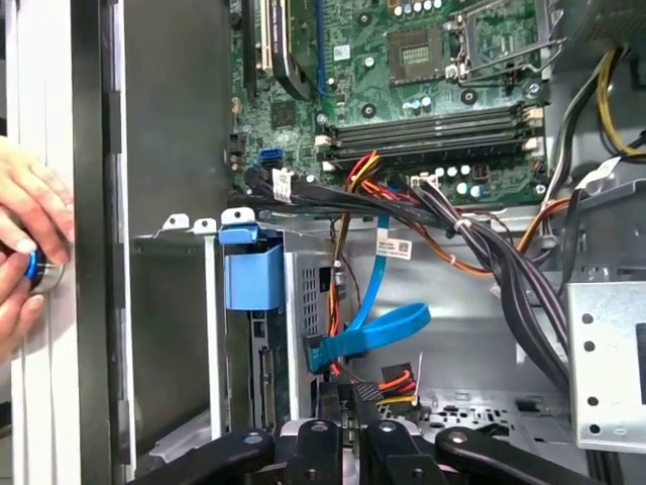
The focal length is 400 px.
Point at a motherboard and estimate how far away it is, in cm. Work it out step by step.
Position in the image: (434, 85)
Edge pixels: (232, 99), (544, 103)
Span in pixels = √((544 - 232)² + (103 - 99)²) = 312 px
Actual span ≈ 24.2 cm
Depth = focal length × actual span / span in pixels = 400 × 24.2 / 312 = 31.0 cm
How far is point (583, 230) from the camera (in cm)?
21.0
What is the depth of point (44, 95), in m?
0.437
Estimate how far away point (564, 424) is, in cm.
25.8
